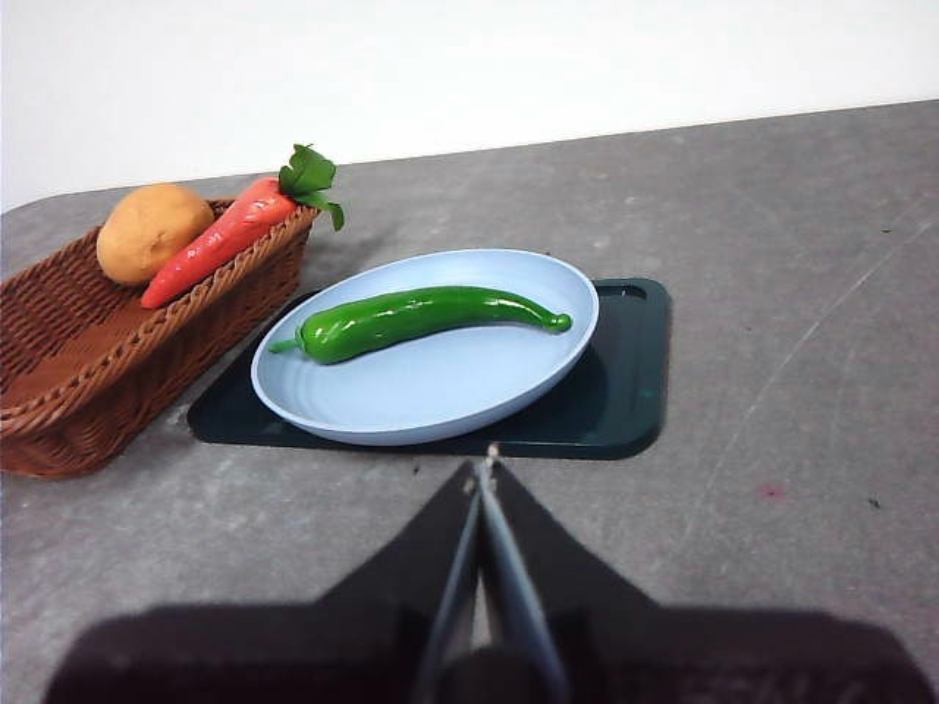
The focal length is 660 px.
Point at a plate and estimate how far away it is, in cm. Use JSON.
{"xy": [427, 387], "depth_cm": 36.8}
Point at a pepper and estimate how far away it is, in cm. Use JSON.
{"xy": [418, 317], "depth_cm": 40.0}
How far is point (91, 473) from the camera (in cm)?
36.3
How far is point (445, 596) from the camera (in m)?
0.084
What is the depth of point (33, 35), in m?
0.775
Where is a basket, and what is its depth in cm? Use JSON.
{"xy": [119, 368], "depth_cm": 33.5}
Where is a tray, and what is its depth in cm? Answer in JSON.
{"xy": [624, 398], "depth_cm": 33.1}
